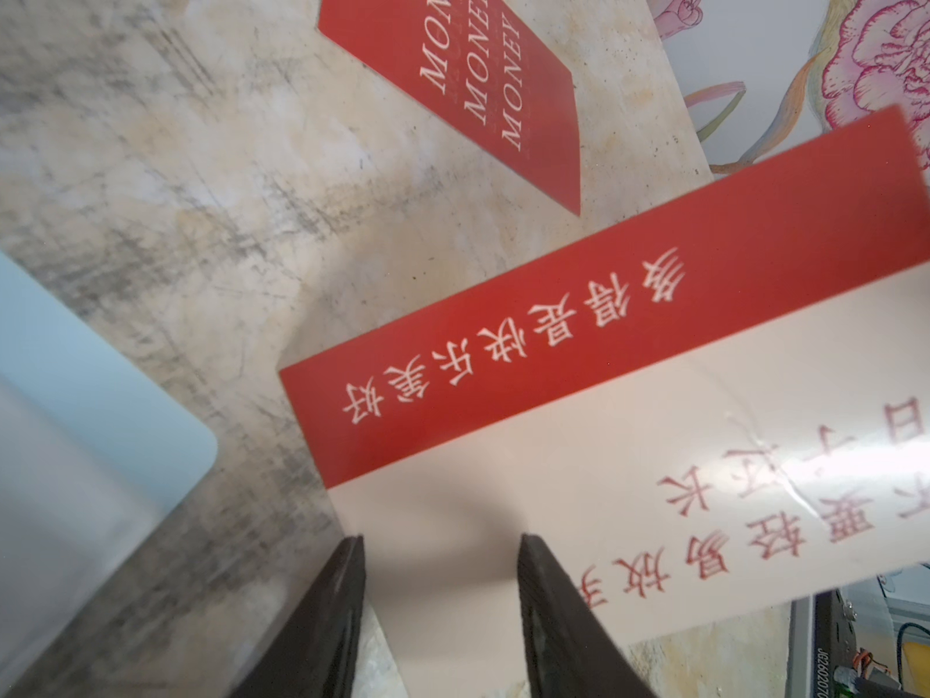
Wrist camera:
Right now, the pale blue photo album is 9.5 cm from the gripper tips.
